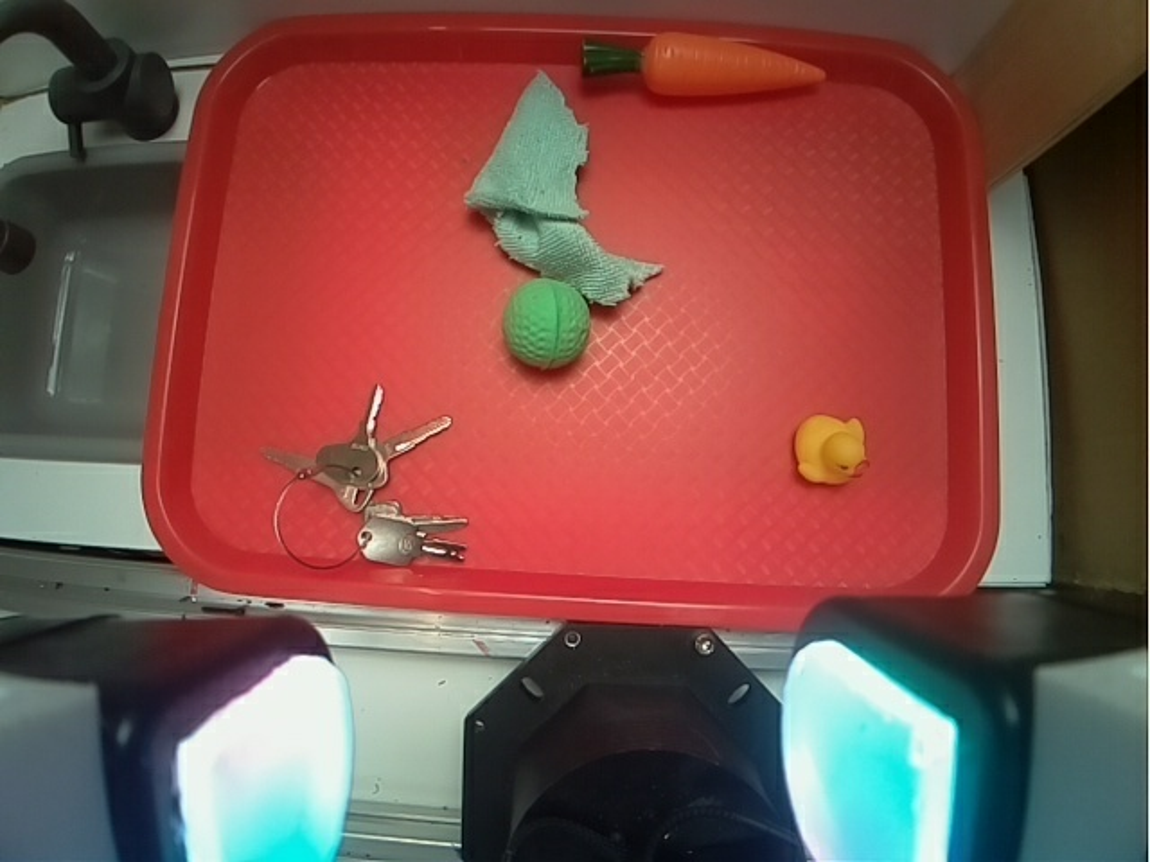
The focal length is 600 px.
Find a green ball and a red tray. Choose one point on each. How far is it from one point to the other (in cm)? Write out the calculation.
Green ball: pixel (548, 324), depth ≈ 28.3 cm
Red tray: pixel (755, 270), depth ≈ 30.9 cm
Difference in the image plane ≈ 11.4 cm
Depth difference = 30.9 − 28.3 = 2.6 cm
Total distance = √(difference in the image plane² + depth difference²) = √(11.4² + 2.6²) = 11.7 cm
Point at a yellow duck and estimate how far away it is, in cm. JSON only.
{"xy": [831, 451], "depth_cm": 28.5}
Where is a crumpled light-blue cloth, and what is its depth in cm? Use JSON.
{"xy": [541, 200], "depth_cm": 30.1}
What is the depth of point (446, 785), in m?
0.292
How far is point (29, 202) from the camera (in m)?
0.331
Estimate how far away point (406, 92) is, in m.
0.322
